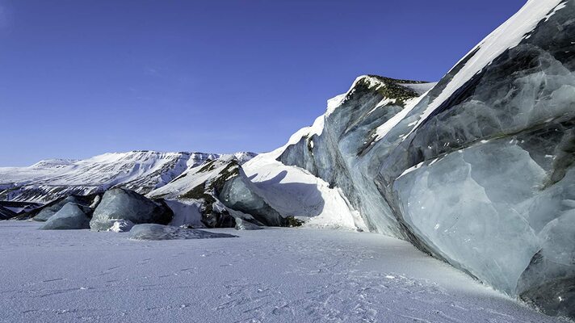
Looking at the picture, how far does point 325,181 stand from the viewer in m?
16.8

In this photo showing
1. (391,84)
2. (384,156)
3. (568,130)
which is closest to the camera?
(568,130)

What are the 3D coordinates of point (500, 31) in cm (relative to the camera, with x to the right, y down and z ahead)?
(373, -227, 605)

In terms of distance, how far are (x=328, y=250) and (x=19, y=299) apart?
5.16 meters

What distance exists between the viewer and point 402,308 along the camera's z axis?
325cm

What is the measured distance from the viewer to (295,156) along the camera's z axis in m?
19.8

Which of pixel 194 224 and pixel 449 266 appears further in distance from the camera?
pixel 194 224

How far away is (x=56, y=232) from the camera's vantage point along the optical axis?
35.4 ft

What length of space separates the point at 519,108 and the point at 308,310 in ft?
10.4

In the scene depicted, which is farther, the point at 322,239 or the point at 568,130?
the point at 322,239

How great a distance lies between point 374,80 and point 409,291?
412 inches

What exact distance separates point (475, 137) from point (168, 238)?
715 cm

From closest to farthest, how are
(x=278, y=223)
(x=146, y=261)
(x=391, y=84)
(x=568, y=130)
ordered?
(x=568, y=130) → (x=146, y=261) → (x=391, y=84) → (x=278, y=223)

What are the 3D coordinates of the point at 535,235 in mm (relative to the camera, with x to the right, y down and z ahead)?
(2453, 730, 3406)

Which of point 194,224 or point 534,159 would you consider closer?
point 534,159

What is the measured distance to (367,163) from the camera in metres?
8.55

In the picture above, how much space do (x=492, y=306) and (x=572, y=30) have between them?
2.94 meters

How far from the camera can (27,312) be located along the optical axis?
2725 mm

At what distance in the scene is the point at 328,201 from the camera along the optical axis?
1577 cm

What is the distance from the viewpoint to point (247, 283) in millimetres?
4027

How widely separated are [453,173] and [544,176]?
1.12 m

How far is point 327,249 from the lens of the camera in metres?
7.18

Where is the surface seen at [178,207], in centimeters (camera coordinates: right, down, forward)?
(-472, 202, 1498)
